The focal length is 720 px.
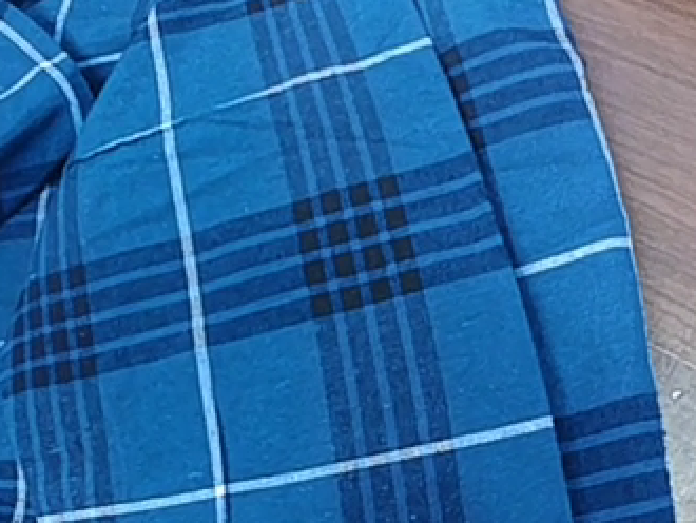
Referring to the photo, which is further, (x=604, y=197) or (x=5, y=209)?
(x=5, y=209)

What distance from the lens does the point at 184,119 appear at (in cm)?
24.0

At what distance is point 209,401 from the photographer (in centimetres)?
20.8

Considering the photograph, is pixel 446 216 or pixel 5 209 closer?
pixel 446 216

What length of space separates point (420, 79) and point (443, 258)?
6.1cm

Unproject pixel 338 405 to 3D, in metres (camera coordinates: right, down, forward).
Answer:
(-0.003, 0.041, 0.199)

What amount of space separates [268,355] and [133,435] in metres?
0.050

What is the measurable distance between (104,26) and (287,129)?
11.1cm

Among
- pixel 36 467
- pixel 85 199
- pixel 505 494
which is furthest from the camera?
pixel 85 199

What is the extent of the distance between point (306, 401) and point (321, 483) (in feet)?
0.079

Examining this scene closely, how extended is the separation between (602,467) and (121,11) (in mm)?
252

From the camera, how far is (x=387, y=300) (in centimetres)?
20.6

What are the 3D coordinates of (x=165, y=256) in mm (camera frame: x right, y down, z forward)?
(-59, -2, 226)

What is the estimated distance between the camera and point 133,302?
0.729ft

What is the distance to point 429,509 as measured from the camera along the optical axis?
0.184 metres

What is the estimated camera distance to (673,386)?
0.187 m

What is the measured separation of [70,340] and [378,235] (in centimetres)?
10.5

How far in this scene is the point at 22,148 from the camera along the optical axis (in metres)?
0.255

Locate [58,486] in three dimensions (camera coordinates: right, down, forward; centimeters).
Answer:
(-9.2, 7.1, 20.7)

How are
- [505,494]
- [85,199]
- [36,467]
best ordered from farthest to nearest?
[85,199], [36,467], [505,494]

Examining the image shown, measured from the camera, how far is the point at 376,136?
223 millimetres

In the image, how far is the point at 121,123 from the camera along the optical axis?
0.246 m
